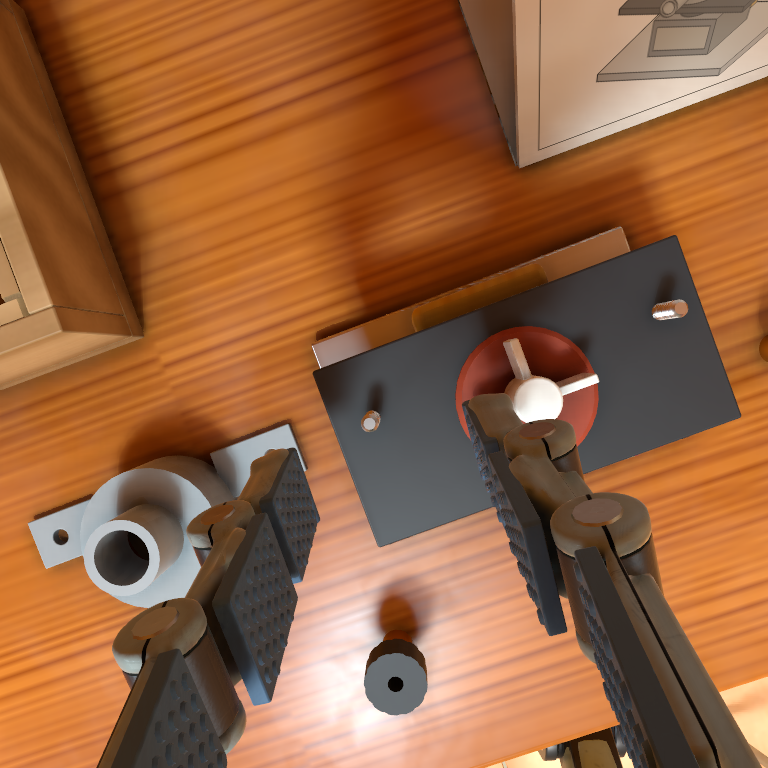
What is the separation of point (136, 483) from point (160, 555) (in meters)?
0.04

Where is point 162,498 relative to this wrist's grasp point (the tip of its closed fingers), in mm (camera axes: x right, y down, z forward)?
(-96, 21, 109)

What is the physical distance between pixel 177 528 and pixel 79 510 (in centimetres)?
6.9

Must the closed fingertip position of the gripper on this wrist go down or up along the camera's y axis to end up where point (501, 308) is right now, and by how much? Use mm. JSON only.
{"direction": "up", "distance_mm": 56}

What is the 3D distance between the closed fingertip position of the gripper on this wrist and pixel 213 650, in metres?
0.07

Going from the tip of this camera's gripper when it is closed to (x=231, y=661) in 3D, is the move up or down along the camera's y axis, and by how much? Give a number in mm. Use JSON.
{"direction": "down", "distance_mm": 27}

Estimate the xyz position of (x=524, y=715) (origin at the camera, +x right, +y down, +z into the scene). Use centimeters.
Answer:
(6.8, 15.9, 31.1)

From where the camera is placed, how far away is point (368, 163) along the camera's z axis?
0.30 m

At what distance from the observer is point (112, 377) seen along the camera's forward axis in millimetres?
311

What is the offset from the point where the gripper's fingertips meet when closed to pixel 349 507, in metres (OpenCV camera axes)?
(-0.018, 0.031, 0.142)

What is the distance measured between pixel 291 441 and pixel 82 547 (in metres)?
0.10

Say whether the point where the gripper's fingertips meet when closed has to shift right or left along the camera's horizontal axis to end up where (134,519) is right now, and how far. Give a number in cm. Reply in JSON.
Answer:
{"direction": "left", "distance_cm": 9.9}

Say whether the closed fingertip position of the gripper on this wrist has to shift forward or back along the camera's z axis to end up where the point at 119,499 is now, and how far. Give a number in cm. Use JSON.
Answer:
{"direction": "forward", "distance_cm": 11.0}

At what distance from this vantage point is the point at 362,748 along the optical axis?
0.32 m

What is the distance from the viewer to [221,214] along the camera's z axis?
1.003 ft

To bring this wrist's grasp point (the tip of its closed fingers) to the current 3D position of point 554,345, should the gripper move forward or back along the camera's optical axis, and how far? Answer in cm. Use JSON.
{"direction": "forward", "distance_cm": 6.1}

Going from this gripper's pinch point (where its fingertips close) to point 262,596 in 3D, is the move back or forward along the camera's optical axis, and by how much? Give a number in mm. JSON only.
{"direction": "back", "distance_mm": 36}

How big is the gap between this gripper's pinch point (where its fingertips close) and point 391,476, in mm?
70

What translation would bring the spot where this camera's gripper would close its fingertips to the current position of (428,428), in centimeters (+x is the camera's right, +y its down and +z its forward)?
(1.5, -1.2, 6.8)

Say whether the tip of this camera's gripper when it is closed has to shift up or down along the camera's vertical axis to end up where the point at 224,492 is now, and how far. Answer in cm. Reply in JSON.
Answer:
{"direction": "down", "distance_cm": 2.2}
